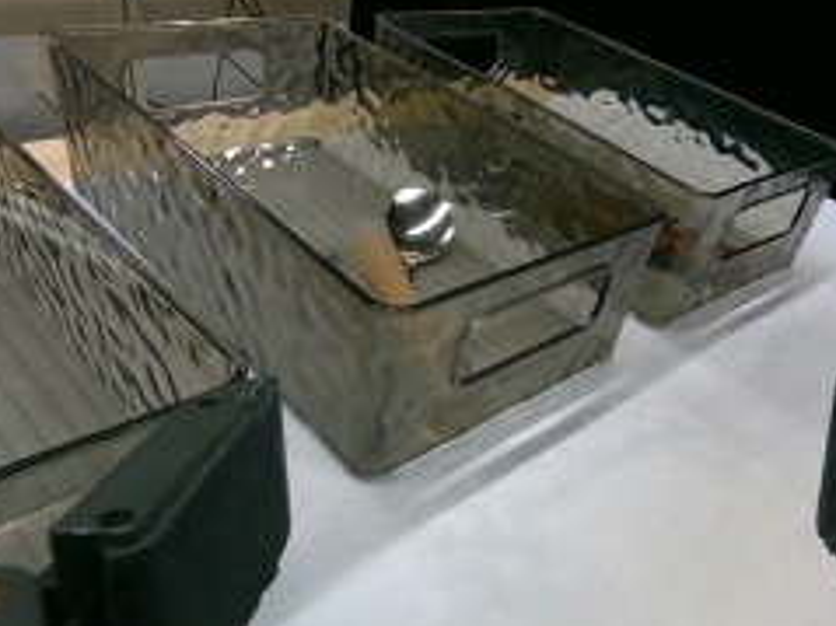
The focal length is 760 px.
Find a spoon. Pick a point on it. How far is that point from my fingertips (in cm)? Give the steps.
Where the fingertips would meet: at (560, 418), depth: about 11.4 cm
Spoon: at (421, 218), depth: about 37.5 cm
Forward = object depth - fingertip depth = 37.5 - 11.4 = 26.1 cm
Right of the fingertips: about -4.6 cm
Down from the fingertips: about -8.1 cm
Total distance = sqrt(forward^2 + right^2 + down^2) = sqrt(26.1^2 + (-4.6)^2 + (-8.1)^2) = 27.7 cm
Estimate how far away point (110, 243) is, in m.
0.228
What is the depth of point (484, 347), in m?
0.345
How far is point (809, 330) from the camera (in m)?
0.420
